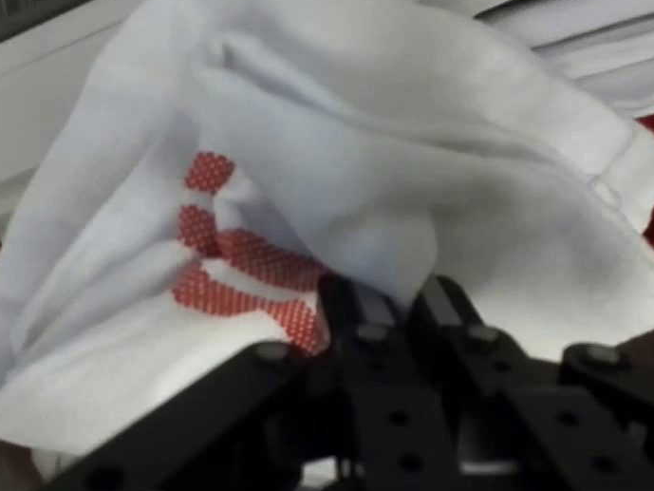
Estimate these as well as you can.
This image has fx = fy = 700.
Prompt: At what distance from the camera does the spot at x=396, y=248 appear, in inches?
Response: 6.3 in

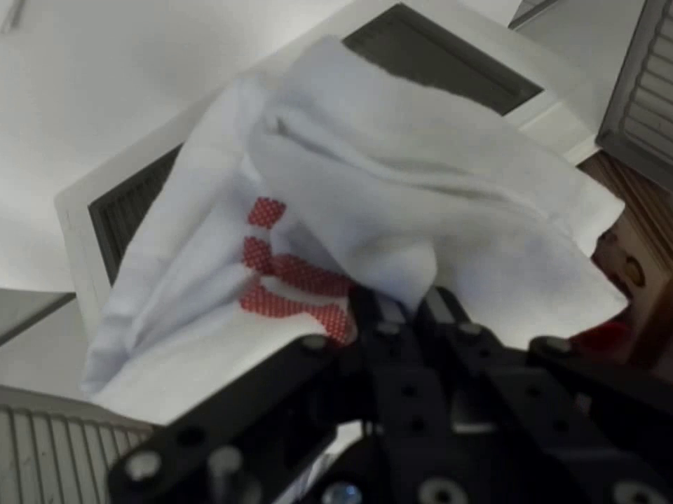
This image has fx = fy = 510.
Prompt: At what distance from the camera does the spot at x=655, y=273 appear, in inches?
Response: 14.7 in

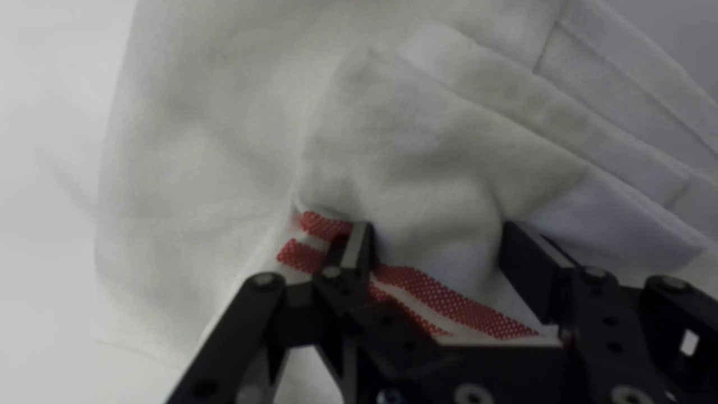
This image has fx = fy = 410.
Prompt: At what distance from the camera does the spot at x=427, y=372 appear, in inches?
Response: 3.1 in

